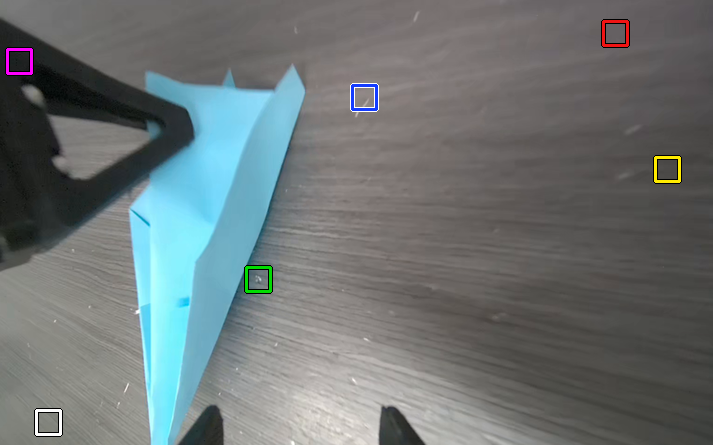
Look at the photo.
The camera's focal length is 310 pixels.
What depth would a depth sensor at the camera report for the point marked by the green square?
Depth: 171mm.
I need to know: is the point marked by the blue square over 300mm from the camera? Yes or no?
No.
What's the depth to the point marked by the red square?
Looks like 128mm.
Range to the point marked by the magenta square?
About 83mm from the camera.
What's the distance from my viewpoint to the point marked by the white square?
Estimated at 248mm.
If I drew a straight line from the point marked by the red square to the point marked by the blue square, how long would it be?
About 89mm, straight-line.
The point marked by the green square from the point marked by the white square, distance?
Around 299mm, point to point.
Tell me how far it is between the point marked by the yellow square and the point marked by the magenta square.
~206mm
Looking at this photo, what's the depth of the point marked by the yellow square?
It's roughly 119mm from the lens.
